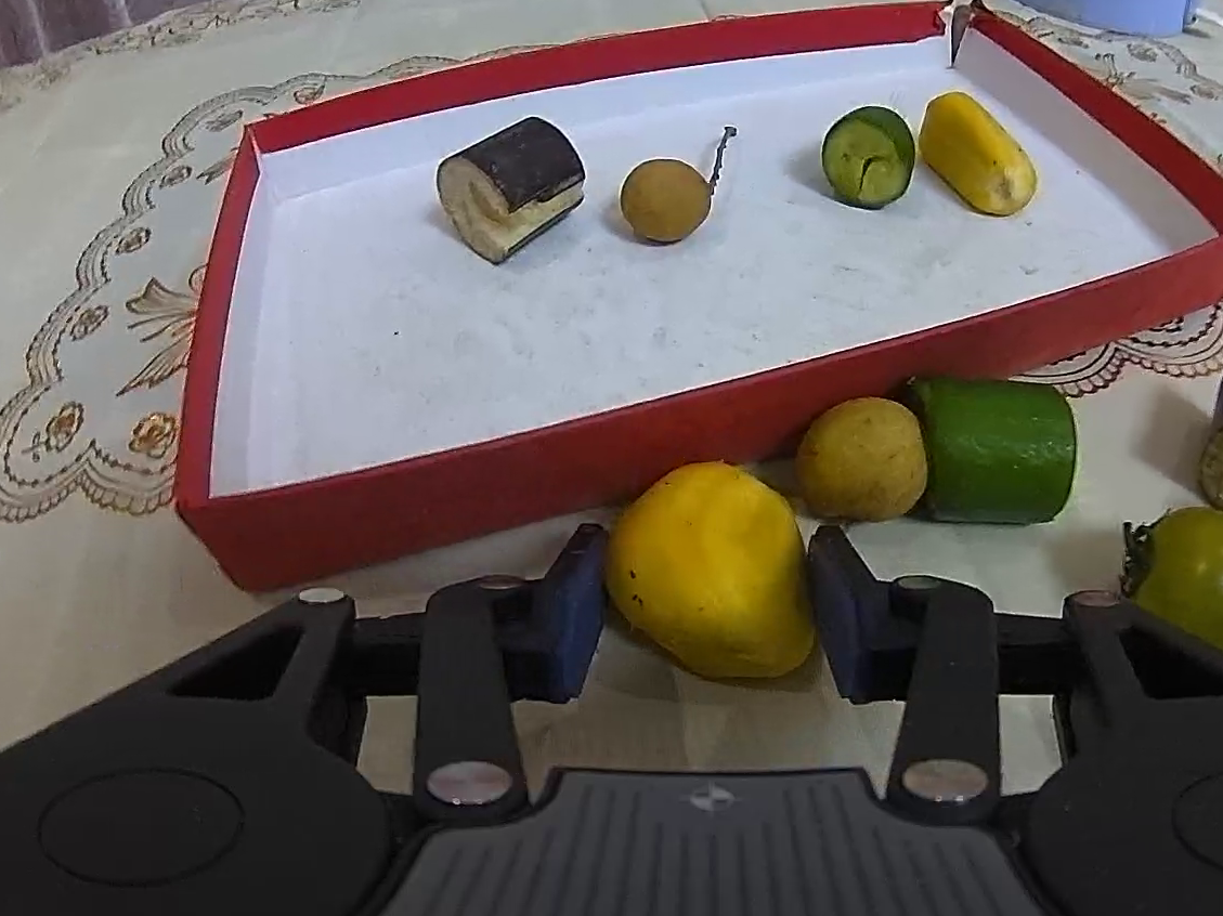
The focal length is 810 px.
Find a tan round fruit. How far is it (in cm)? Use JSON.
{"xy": [863, 459], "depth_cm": 17.0}
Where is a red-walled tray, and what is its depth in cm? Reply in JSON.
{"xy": [522, 486], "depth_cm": 16.6}
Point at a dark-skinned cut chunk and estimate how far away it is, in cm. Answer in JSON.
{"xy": [511, 188], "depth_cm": 22.9}
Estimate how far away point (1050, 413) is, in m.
0.170
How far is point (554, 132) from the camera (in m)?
0.243
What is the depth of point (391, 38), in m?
0.410
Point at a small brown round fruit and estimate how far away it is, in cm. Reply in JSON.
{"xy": [665, 201], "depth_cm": 24.5}
